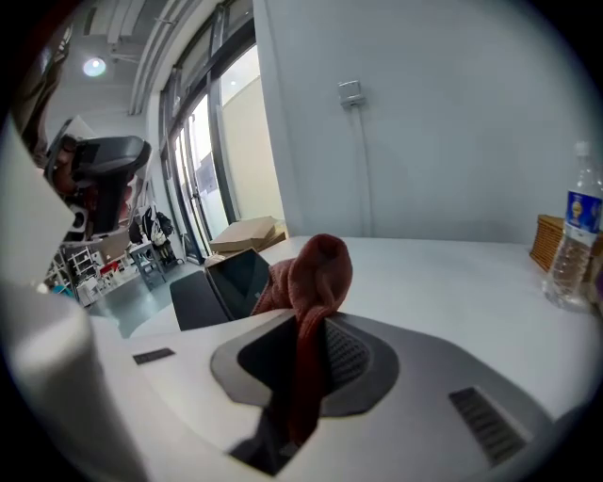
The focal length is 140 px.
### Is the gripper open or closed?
The gripper is closed on the reddish-brown fabric.

### Which is farther out, pixel [394, 160] or the cloth @ [313, 270]? Answer in a sentence.
Of pixel [394, 160] and the cloth @ [313, 270], the more remote from the camera is pixel [394, 160].

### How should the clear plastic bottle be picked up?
Grip it gently around the middle and keep it upright so the thin plastic isn't crushed.

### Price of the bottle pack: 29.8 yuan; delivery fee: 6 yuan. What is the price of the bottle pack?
29.8 yuan

### So how far away from us is pixel [375, 272] in this picture, in cm? Answer in a sentence.
Pixel [375, 272] sits 27.3 cm from the camera.

### Depth estimate for pixel [184, 200], please. Report lengths in cm. Answer in a sentence.
The photo places pixel [184, 200] at a depth of 200.8 cm.

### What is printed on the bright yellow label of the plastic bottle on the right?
The label is mainly blue, not yellow.

